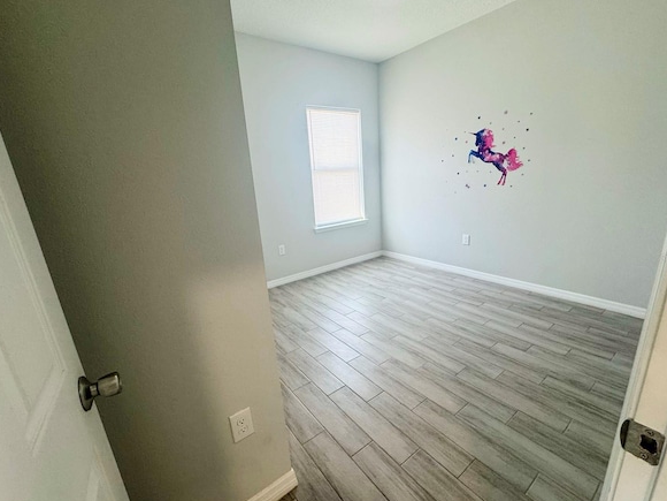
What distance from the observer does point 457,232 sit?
3.59 meters

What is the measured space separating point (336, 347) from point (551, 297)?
2.20 metres

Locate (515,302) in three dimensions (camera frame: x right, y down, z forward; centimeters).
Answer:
(175, 50, 284)

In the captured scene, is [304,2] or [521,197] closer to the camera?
[304,2]

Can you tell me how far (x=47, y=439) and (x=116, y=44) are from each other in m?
0.81

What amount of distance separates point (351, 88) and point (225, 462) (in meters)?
3.96

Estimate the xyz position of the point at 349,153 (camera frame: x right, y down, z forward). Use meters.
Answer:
(0.21, -1.29, 4.02)

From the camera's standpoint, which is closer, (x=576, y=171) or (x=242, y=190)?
(x=242, y=190)

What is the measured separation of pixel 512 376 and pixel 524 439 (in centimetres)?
49

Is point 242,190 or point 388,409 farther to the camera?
point 388,409

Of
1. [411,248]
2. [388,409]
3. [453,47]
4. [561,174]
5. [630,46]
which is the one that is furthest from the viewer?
[411,248]

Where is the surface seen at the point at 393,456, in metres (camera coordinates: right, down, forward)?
(0.28, 0.97, 1.37)

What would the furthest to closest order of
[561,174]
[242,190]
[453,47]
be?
[453,47]
[561,174]
[242,190]

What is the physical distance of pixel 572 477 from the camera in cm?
123

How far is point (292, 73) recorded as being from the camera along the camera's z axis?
10.9 feet

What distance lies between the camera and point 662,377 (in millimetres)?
390

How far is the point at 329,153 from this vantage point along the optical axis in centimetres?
384

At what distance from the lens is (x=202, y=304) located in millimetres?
928

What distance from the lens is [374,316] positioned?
9.04 feet

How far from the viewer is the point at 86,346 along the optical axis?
2.57 feet

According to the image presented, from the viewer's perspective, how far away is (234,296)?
979 mm

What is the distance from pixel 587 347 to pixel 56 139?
2950 millimetres

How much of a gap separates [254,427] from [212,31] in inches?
51.0
